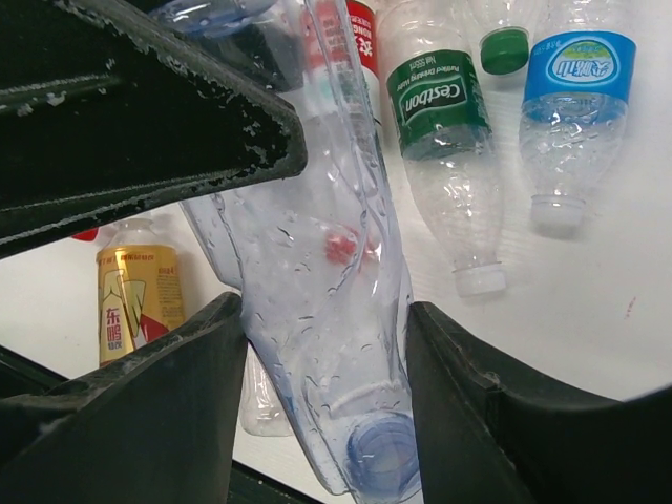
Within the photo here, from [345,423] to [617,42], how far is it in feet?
0.916

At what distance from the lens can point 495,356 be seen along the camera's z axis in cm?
9.4

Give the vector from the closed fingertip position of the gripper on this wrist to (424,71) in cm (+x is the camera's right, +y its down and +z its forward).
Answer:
(6.2, -13.8, 15.2)

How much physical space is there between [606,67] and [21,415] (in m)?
0.325

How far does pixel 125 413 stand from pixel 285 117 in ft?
0.191

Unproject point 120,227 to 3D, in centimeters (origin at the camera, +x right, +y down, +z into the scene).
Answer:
(-19.2, -2.2, 40.0)

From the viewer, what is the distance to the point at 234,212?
119mm

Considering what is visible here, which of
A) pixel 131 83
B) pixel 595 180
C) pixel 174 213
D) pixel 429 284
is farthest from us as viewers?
pixel 174 213

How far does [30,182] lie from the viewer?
86mm

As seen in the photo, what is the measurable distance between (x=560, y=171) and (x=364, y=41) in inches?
6.55

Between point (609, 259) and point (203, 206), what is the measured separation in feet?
0.975

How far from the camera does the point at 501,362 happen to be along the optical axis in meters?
0.090

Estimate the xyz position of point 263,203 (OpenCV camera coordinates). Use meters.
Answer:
(-0.019, -0.013, 0.119)

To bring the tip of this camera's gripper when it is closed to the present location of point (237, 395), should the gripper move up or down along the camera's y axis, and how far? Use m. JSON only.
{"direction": "down", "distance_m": 0.023}

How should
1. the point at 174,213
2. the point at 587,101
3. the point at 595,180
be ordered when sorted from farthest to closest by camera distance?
the point at 174,213, the point at 595,180, the point at 587,101

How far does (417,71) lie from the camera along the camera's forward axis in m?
0.304

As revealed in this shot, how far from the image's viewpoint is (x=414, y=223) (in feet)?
1.171

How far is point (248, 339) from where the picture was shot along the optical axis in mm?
140

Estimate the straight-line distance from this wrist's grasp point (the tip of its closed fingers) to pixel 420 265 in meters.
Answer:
0.215

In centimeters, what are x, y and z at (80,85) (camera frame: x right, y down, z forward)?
(-4.5, -2.9, 7.9)

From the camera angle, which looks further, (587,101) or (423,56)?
(423,56)

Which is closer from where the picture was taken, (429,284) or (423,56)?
(423,56)

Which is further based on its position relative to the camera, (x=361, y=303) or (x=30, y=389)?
(x=30, y=389)

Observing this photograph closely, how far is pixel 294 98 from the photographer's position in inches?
4.28

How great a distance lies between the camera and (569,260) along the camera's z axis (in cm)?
32.0

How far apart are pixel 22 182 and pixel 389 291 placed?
0.303 ft

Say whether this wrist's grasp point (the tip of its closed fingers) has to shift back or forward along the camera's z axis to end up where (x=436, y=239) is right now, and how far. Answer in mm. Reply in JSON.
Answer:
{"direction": "forward", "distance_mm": 201}
